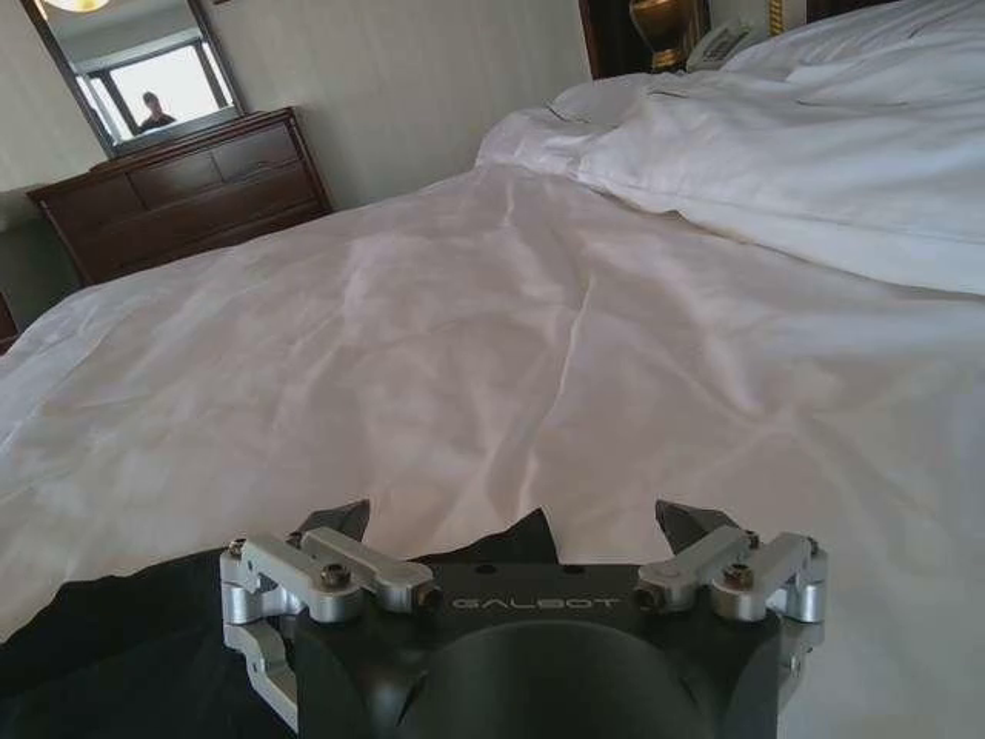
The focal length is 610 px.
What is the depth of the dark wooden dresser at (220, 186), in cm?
265.6
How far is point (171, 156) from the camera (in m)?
2.59
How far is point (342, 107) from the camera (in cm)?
310.2
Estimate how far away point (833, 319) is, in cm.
42.1
